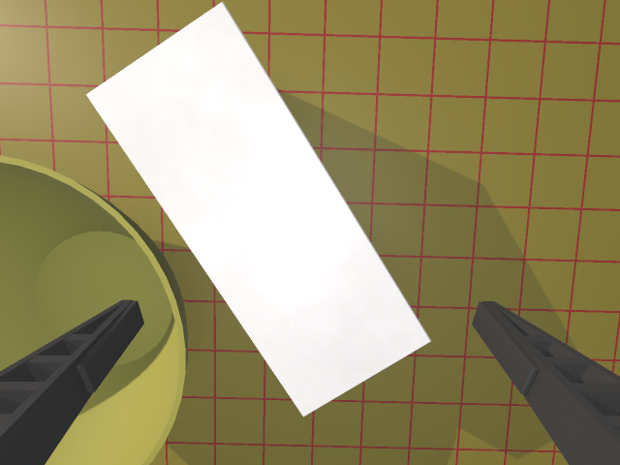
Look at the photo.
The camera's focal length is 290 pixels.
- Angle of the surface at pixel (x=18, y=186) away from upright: 26°
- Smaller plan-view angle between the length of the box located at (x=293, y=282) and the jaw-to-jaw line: 58°
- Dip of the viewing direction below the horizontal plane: 85°
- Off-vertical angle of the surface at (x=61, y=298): 90°
